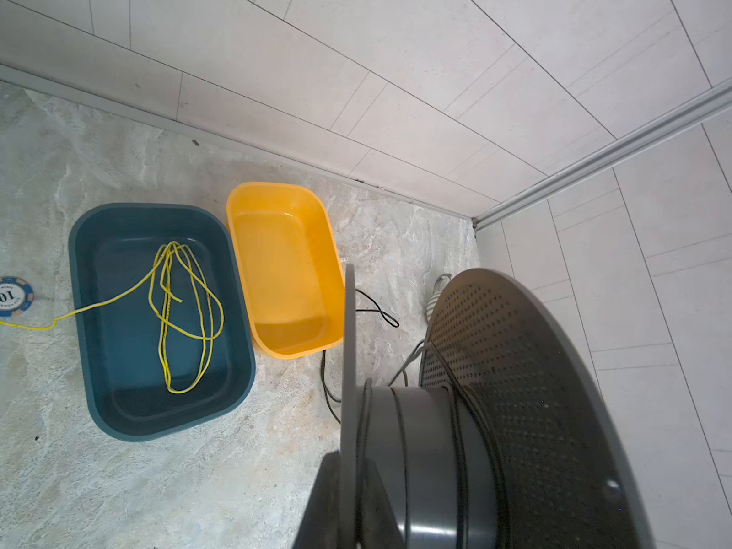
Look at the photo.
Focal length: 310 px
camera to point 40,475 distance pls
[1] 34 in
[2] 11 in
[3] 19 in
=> [2] 11 in
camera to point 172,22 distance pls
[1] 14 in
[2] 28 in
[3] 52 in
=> [1] 14 in
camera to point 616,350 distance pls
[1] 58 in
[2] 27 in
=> [2] 27 in
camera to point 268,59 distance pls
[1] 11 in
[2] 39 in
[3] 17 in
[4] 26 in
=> [3] 17 in
